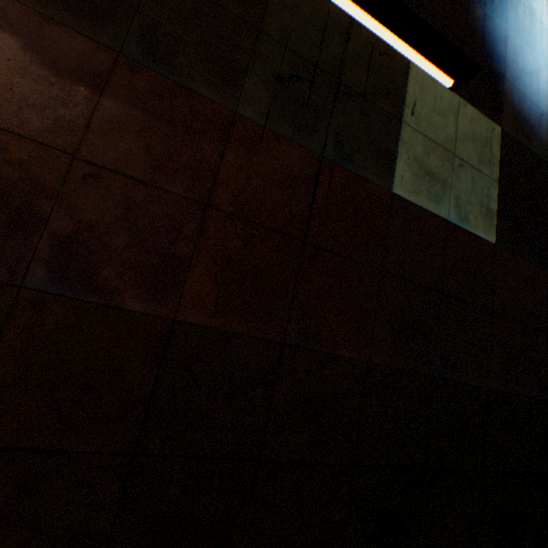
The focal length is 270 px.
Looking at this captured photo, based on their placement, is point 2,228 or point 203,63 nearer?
point 2,228

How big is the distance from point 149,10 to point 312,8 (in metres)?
2.80

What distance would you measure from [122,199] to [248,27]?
131 inches

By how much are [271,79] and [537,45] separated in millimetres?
9129

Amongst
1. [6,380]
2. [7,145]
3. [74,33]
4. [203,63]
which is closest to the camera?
[6,380]

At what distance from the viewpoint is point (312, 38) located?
465cm

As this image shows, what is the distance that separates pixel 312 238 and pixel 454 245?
3.27 meters

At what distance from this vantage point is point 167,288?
332 cm

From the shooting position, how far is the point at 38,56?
10.1 ft

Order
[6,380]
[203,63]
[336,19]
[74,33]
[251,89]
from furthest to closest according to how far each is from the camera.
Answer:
[336,19] → [251,89] → [203,63] → [74,33] → [6,380]

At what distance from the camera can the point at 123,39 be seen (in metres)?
3.45

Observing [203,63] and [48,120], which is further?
[203,63]

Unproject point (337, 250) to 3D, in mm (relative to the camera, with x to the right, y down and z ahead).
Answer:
(1014, -374, 4355)

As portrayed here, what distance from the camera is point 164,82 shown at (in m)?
3.59

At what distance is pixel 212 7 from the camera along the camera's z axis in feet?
13.1

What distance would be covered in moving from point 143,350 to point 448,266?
5.45 metres

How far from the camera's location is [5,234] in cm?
279

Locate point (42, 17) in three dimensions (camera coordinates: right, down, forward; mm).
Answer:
(-2643, -2927, 3127)

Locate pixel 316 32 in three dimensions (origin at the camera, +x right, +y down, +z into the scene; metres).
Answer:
(0.73, -4.15, 4.70)

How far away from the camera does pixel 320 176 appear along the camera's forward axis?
4391mm

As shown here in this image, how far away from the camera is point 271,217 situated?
3973mm

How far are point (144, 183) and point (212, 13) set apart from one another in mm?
2834

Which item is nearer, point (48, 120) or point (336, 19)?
point (48, 120)
